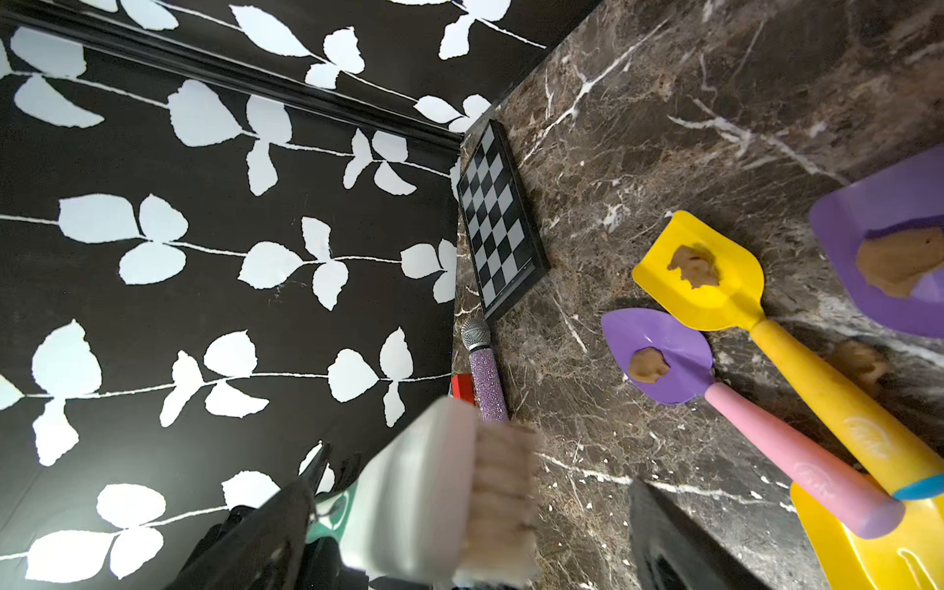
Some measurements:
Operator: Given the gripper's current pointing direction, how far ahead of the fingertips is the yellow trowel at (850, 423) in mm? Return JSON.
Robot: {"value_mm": 69}
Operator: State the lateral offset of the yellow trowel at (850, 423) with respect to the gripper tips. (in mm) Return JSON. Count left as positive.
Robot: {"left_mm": -201}
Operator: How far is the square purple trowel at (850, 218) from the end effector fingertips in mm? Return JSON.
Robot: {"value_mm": 256}
